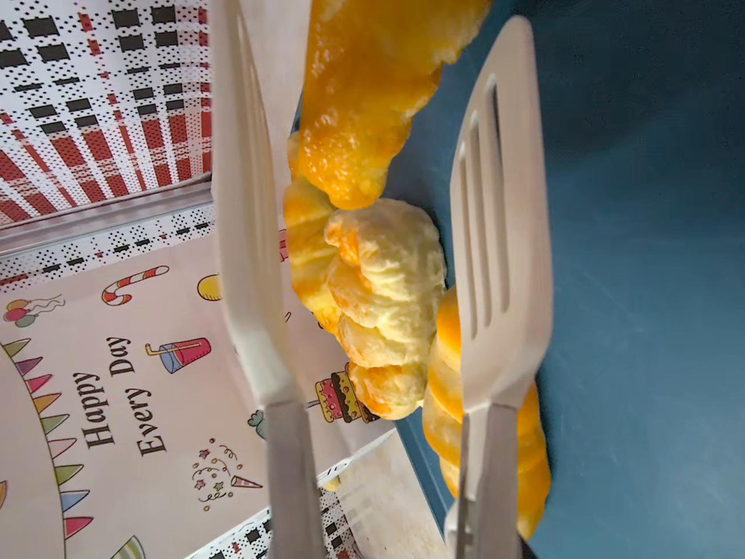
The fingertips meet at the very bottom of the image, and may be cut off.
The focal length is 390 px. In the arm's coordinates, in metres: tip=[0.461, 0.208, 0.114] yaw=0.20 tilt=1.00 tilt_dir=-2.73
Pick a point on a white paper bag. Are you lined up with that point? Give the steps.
White paper bag: pixel (85, 419)
Spot straight below the gripper: (615, 393)
Gap right in the picture ≈ -0.205 m
Gap up in the picture ≈ -0.086 m
Picture right, in the arm's axes = (cos(yaw), sin(yaw)) = (cos(0.20), sin(0.20)) = (0.980, 0.199)
Picture up, in the arm's axes = (-sin(yaw), cos(yaw)) = (-0.199, 0.980)
Move = gap right × picture right + gap up × picture up = -0.205 × (0.980, 0.199) + (-0.086) × (-0.199, 0.980) = (-0.184, -0.125) m
Goal = tip + move = (0.461, 0.208) + (-0.184, -0.125) = (0.277, 0.083) m
Distance to move = √((-0.184)² + (-0.125)²) = 0.222 m
Lined up (within 0.02 m)? 0.222 ≥ 0.02, so no
